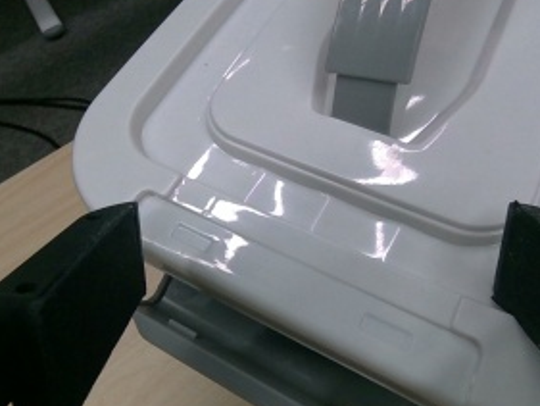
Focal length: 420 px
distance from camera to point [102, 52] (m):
1.3
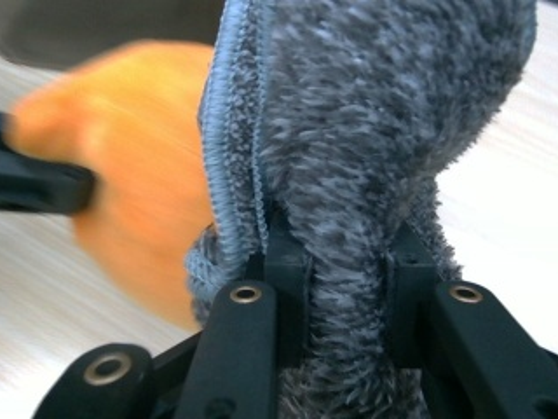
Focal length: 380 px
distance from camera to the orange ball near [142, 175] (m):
0.1
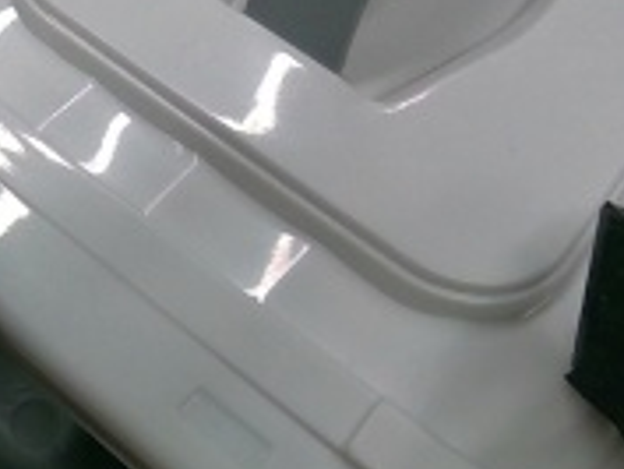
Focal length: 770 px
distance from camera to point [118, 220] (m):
0.1
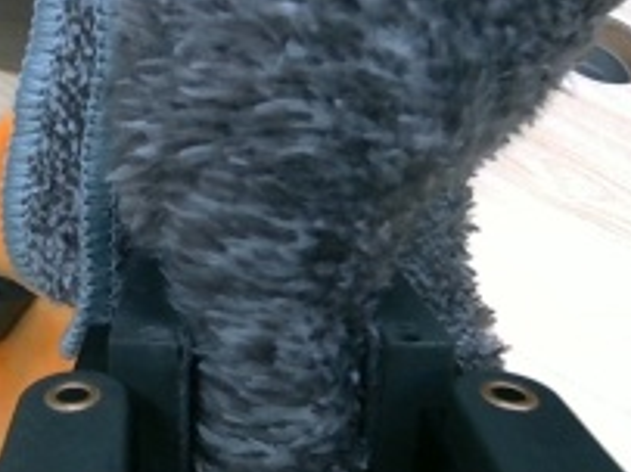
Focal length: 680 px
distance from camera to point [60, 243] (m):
0.1
